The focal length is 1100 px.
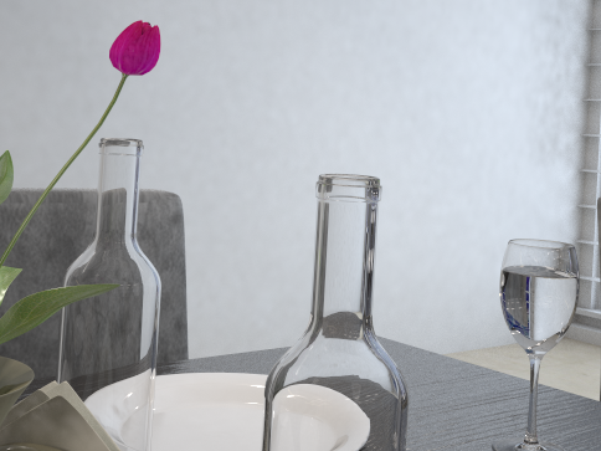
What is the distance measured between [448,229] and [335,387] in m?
3.55

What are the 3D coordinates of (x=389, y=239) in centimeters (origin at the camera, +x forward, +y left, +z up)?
(372, -30, -4)

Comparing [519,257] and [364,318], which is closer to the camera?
[364,318]

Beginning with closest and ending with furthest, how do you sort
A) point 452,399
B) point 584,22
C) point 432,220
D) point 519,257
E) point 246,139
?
point 519,257 < point 452,399 < point 246,139 < point 432,220 < point 584,22

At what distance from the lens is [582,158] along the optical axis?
4333 mm

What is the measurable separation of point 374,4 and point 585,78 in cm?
116

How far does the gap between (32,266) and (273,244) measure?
93.9 inches

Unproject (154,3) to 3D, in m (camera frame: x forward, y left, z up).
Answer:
(3.05, 0.41, 0.62)

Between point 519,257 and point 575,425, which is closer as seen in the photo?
point 519,257

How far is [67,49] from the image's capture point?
2911 millimetres

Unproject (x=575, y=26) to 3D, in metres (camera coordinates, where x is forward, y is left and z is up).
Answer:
(4.22, -1.08, 0.77)

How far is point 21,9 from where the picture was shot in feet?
9.24

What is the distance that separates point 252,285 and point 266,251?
0.11m

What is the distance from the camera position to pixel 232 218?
3.31 m

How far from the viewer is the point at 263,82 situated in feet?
10.9

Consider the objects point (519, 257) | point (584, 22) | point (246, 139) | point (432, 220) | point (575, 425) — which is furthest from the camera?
point (584, 22)

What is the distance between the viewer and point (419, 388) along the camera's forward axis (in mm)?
910

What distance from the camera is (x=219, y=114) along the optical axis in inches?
127

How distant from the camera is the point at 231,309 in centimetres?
335

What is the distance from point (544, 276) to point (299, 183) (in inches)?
108

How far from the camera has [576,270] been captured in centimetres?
73

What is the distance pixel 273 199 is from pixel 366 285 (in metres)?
3.01

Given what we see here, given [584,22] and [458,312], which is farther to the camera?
[584,22]
